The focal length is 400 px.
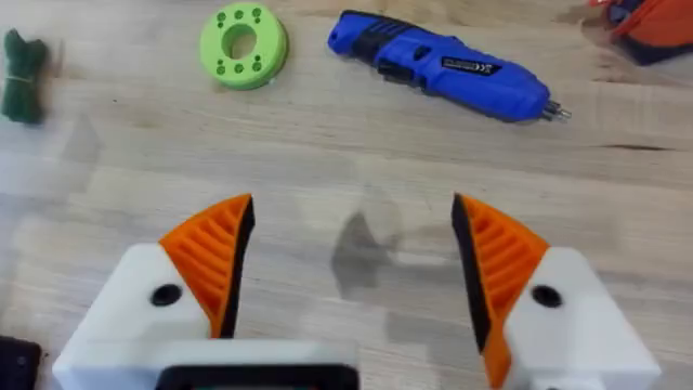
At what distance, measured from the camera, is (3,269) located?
435mm

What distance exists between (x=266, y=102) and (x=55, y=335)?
33.3cm

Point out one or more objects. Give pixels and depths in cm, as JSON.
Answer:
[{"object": "screwdriver", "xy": [444, 70], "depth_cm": 34.6}]

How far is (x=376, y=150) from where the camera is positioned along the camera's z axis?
1.275 feet

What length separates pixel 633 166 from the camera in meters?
0.353

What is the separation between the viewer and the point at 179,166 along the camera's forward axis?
1.368 feet

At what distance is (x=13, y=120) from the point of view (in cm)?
43.5

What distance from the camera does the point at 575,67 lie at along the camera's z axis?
0.369 meters

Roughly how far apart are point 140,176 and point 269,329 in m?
0.213

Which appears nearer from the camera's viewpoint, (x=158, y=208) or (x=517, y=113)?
(x=517, y=113)

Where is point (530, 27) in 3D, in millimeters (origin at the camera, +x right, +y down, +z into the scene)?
(171, -155, 379)

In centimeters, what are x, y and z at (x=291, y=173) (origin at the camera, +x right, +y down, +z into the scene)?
(-6.0, -1.6, 39.8)

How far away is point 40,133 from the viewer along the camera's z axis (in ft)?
1.461

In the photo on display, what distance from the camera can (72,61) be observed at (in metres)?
0.449

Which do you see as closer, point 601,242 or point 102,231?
point 601,242

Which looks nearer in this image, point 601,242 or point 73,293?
point 601,242

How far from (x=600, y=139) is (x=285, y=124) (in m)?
0.298

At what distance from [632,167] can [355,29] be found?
0.279 meters
